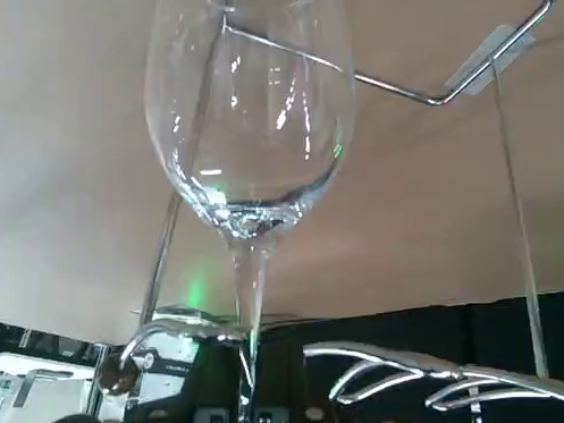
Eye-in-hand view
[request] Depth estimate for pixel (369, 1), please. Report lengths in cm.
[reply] The depth is 30 cm.
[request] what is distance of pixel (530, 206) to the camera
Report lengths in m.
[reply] Pixel (530, 206) sits about 0.51 m away.
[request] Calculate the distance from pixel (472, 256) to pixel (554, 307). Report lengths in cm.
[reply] Roughly 28 cm.
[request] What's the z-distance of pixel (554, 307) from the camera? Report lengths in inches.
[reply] It's about 31 in away.
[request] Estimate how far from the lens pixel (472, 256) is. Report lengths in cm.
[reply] Maybe 65 cm.
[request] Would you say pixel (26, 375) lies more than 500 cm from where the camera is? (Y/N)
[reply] N.
